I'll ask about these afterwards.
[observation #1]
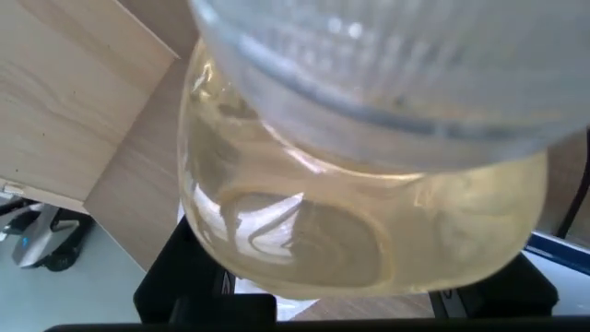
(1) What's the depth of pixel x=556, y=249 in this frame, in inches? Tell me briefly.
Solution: Looking through the camera, pixel x=556, y=249 is about 8.3 in away.
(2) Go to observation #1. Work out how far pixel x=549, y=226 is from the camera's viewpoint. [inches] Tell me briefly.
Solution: Pixel x=549, y=226 lies at roughly 9.0 in from the camera.
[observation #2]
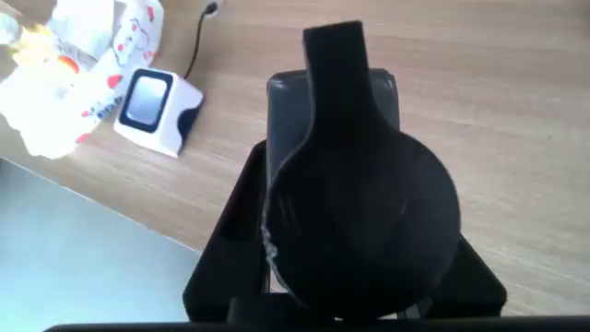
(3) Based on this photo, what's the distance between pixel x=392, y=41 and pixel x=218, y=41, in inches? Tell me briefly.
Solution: As the crow flies, pixel x=392, y=41 to pixel x=218, y=41 is 10.2 in.
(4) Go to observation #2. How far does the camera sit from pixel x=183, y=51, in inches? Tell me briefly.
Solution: The range from the camera to pixel x=183, y=51 is 18.4 in.
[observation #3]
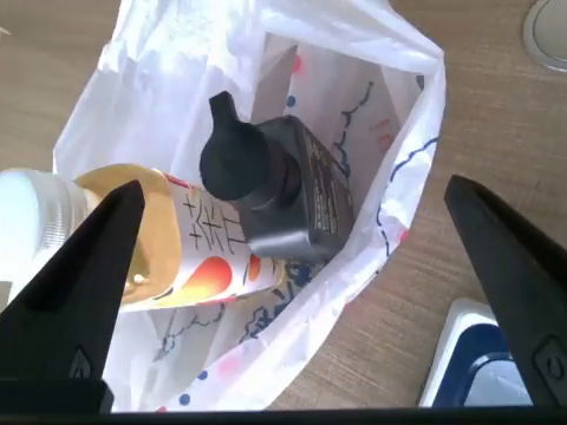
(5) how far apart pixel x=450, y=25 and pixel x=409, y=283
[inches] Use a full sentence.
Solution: The direct distance between pixel x=450, y=25 and pixel x=409, y=283 works out to 6.5 in.
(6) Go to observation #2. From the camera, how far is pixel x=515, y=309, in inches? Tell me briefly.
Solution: The depth at pixel x=515, y=309 is 11.0 in.
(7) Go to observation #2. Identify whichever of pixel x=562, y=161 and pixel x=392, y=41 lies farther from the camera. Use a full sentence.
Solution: Of the pair pixel x=562, y=161 and pixel x=392, y=41, the one farther out is pixel x=392, y=41.
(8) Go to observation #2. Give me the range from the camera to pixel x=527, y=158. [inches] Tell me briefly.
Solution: From the lens, pixel x=527, y=158 is about 12.7 in away.
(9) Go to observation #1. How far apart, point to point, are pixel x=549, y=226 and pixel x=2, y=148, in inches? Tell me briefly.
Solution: Straight-line distance, pixel x=549, y=226 to pixel x=2, y=148: 26.5 in.
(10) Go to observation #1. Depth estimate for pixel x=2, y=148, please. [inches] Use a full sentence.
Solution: As far as I can tell, pixel x=2, y=148 is 17.3 in from the camera.
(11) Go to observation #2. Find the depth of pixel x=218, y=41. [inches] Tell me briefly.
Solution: Measured from the camera, pixel x=218, y=41 is 18.2 in away.
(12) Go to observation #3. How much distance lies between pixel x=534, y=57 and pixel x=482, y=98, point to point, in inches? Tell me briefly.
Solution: From pixel x=534, y=57 to pixel x=482, y=98 it is 1.3 in.
